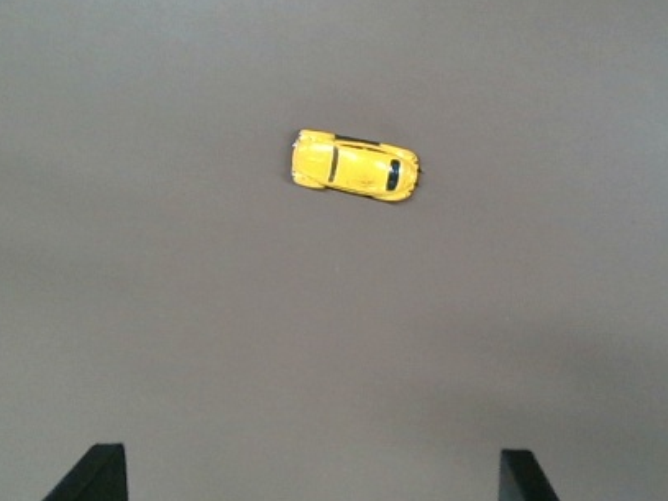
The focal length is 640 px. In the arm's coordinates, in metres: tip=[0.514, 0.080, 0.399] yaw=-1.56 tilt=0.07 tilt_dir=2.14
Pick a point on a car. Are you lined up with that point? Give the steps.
Car: pixel (329, 161)
Going straight down, the gripper lands at: (369, 228)
Error right in the image ≈ -0.032 m
Error up in the image ≈ 0.060 m
Image right, in the arm's axes = (cos(yaw), sin(yaw)) = (cos(-1.56), sin(-1.56)) = (0.011, -1.000)
Image up, in the arm's axes = (-sin(yaw), cos(yaw)) = (1.000, 0.011)
Move = error right × image right + error up × image up = -0.032 × (0.011, -1.000) + 0.060 × (1.000, 0.011) = (0.060, 0.033) m
Target = tip + move = (0.514, 0.080) + (0.060, 0.033) = (0.574, 0.113) m
Length of the move = √(0.060² + 0.033²) = 0.068 m
Lined up (within 0.02 m)? 0.068 ≥ 0.02, so no
